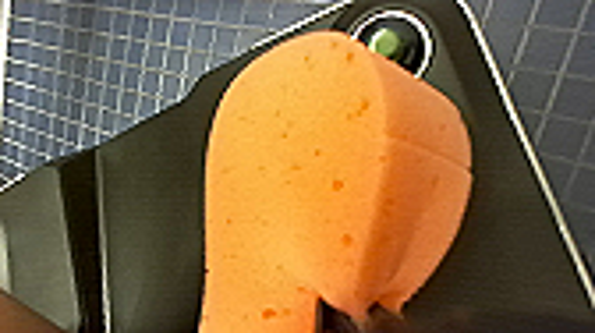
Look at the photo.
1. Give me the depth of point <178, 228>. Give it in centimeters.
approx. 32 cm
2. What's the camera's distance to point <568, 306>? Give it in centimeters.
approx. 17 cm
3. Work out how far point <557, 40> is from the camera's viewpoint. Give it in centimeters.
approx. 39 cm
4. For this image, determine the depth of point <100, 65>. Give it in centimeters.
approx. 67 cm
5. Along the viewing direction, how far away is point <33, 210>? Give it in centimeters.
approx. 37 cm
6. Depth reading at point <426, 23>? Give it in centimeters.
approx. 19 cm
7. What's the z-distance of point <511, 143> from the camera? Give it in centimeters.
approx. 18 cm
